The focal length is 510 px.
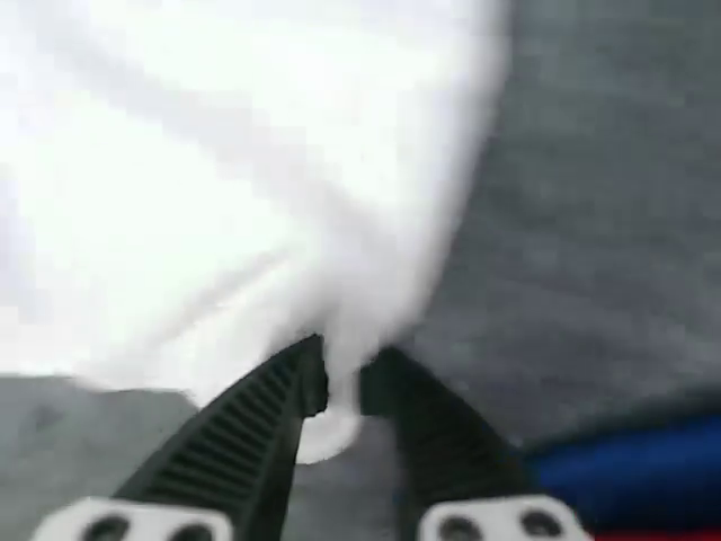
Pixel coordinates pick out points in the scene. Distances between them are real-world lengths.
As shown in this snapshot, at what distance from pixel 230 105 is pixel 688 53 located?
0.347 ft

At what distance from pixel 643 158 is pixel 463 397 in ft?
0.265

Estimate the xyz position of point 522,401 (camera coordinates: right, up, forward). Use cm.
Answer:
(4.5, -3.9, 15.3)

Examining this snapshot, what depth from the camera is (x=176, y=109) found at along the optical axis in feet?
0.391

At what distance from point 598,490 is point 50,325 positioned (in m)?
0.162

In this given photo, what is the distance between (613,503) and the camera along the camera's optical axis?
0.145 meters

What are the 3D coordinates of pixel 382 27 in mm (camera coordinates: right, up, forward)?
(2, 54, 113)

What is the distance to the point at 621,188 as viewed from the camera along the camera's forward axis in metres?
0.127

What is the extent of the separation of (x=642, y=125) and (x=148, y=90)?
0.382 feet

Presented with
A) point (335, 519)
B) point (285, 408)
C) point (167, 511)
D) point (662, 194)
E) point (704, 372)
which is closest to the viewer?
point (167, 511)

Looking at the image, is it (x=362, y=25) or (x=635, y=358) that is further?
(x=635, y=358)

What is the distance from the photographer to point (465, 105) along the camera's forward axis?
11.9 centimetres

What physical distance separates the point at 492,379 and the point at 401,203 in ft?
0.197

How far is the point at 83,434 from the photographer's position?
0.515 feet

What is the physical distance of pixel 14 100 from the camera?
0.388ft

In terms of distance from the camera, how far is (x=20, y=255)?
0.133 meters

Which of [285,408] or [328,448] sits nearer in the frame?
[285,408]

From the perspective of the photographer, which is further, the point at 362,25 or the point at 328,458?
the point at 328,458

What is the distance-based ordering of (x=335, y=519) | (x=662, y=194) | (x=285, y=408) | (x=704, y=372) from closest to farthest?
1. (x=285, y=408)
2. (x=662, y=194)
3. (x=704, y=372)
4. (x=335, y=519)

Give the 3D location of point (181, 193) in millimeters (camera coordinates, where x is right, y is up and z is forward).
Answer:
(-47, 19, 127)

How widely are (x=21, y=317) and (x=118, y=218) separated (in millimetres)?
43

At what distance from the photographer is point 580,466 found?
5.88 inches

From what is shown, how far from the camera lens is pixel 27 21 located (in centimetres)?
11.2
